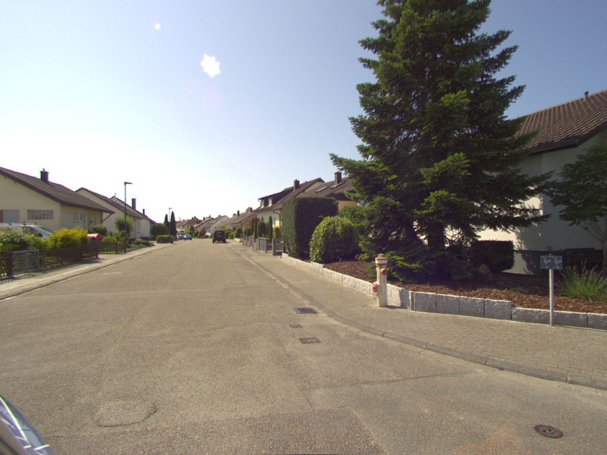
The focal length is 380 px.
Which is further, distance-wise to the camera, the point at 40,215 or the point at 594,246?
the point at 40,215

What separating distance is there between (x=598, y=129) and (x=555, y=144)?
1224mm

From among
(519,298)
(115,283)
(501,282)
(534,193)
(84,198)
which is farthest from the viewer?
(84,198)

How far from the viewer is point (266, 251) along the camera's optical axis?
26824 mm

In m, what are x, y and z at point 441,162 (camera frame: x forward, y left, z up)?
(10.00, -3.68, 1.70)

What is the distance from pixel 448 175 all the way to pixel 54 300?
9.46 m

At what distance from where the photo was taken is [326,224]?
1499 cm

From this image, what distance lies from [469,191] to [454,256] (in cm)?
164

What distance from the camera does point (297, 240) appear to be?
55.2 feet

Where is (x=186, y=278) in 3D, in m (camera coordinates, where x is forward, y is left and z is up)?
(13.02, 3.97, -1.69)

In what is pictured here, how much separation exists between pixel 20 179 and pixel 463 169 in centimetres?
3349

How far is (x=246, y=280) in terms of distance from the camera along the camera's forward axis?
1241 centimetres

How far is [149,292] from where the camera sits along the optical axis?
987 cm

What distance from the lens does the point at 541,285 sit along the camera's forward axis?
27.6 feet

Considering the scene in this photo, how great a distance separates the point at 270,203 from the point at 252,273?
45.6 meters

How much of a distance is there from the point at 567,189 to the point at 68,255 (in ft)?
69.8

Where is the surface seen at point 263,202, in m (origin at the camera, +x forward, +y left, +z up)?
(62.92, 6.50, 4.02)

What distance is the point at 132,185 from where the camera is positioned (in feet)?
91.9

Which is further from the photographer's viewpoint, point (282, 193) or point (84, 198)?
point (282, 193)

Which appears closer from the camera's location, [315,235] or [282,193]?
[315,235]

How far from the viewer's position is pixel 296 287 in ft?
34.8

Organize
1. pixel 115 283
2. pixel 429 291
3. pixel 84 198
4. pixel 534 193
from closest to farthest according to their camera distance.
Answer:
1. pixel 429 291
2. pixel 534 193
3. pixel 115 283
4. pixel 84 198

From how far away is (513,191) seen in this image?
941 cm
